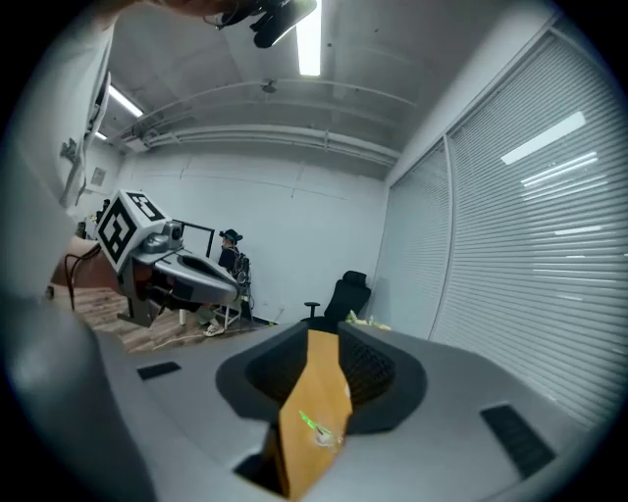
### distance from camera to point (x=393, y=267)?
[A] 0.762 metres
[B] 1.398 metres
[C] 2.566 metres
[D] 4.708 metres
B

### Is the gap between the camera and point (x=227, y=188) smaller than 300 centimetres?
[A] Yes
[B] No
A

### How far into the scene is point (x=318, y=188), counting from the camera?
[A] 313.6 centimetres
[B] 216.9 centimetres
B

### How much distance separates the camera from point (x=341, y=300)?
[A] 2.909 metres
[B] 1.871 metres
B

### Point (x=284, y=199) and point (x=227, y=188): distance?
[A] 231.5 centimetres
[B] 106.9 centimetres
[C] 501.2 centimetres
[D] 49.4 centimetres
B

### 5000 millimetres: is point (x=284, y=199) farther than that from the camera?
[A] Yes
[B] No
B

